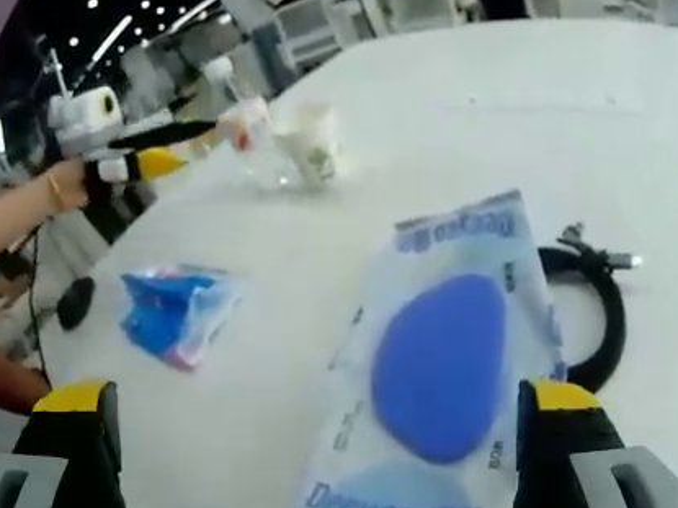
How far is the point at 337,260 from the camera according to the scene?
0.294 meters

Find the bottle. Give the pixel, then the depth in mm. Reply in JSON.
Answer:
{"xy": [250, 124], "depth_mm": 373}

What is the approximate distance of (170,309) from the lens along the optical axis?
0.297m

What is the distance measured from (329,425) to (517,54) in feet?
2.163

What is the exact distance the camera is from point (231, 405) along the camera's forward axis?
223 mm

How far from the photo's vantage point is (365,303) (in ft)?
0.770

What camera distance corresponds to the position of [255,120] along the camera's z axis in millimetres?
374

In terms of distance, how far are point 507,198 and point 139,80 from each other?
544.0 cm

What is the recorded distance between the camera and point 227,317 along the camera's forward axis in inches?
11.37

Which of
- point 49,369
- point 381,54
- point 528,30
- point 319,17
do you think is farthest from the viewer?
point 319,17

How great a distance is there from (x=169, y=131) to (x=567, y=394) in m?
0.416

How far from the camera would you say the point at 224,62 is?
341 millimetres

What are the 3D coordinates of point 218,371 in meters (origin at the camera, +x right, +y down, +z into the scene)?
(-0.094, 0.094, 0.251)

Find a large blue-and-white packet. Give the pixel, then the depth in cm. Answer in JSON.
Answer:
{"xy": [438, 373], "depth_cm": 17.2}

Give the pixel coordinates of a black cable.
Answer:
[597,307]

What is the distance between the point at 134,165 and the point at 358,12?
3.673 m

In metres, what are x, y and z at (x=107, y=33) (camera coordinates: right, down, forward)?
(-3.292, -3.153, 3.383)

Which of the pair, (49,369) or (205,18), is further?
(205,18)

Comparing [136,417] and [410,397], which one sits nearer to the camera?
[410,397]

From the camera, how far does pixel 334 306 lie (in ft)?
0.853

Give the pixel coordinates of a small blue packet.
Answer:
(177, 307)
